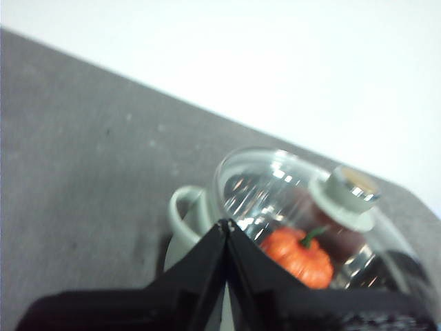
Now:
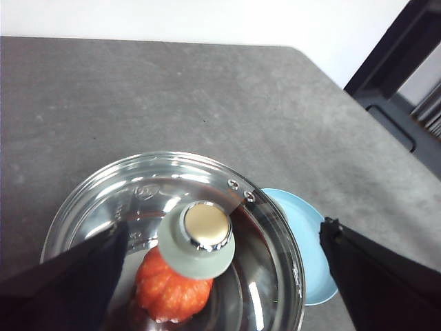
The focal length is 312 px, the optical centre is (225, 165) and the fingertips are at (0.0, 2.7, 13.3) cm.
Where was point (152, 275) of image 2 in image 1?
[278, 240]
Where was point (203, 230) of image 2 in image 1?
[360, 183]
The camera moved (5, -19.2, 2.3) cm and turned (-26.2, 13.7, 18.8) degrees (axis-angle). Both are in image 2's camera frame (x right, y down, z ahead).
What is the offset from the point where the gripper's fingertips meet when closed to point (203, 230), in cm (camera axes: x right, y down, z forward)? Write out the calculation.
In image 1: (360, 183)
Lens distortion: small
Corrected for the turn = (360, 183) rotated by (26.2, -13.7, -18.8) degrees = (262, 4)
Parallax in y = 4 - 230 = -226 px
Pixels from centre = 4 - 165 = -161 px
Depth = (focal length * move down - pixels from centre * move ahead) / parallax = (312 * (-19.2) - (-161) * 2.3) / (-226) = (-5990.4 - (-370.3)) / (-226) = -5620.1 / (-226) = 24.9 cm
Right of the camera = (x - centre x) * depth / focal length = (203 - 225) * 24.9 / 312 = -1.8 cm
Down from the camera = (y - centre y) * depth / focal length = (230 - 165) * 24.9 / 312 = 5.2 cm
From the fingertips = (right, down, depth) - fingertips = (-1.8, 5.2, 24.9) - (0.0, 2.7, 13.3) = (-1.8, 2.5, 11.6) cm
Between the fingers? no
